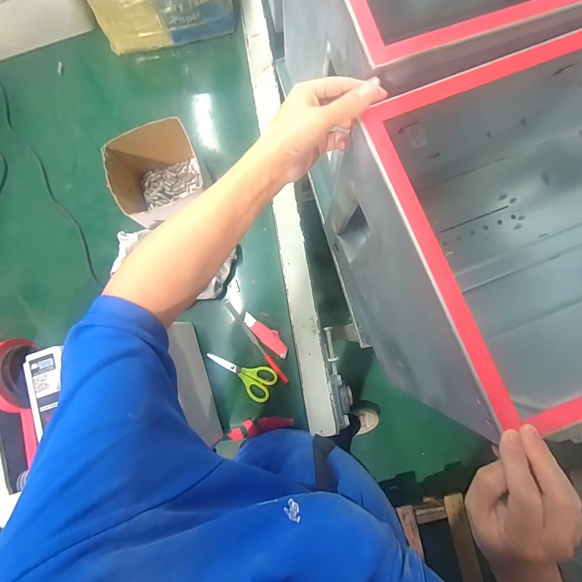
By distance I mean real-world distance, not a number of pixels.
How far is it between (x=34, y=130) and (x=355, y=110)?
2.318 feet

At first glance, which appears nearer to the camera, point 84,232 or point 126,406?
point 126,406

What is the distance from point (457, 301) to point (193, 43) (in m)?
0.743

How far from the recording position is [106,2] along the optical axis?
0.544 metres

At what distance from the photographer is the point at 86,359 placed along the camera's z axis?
23.3cm

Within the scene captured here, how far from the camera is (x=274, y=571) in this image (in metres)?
0.188

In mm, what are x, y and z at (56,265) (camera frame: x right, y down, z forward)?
(-438, -48, 584)

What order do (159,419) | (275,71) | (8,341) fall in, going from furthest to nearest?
(275,71)
(8,341)
(159,419)

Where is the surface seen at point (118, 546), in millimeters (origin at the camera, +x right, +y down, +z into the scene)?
(-89, 132, 162)

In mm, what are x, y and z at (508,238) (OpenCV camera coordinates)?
(404, -97, 578)

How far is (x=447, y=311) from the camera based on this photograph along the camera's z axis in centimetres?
25.2

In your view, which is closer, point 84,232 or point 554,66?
point 554,66

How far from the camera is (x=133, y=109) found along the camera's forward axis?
643 millimetres

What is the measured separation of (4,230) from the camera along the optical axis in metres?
0.603

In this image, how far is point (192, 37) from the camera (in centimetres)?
63.5

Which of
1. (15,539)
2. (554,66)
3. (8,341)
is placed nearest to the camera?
(15,539)

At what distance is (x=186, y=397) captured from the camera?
1.543 ft

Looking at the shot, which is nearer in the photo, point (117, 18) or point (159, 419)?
point (159, 419)

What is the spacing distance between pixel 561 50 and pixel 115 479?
1.594 feet

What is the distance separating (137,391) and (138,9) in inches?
27.26

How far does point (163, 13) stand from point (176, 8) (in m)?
0.030

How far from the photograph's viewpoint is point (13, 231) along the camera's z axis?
600 millimetres

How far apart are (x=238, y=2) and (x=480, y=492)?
896 mm
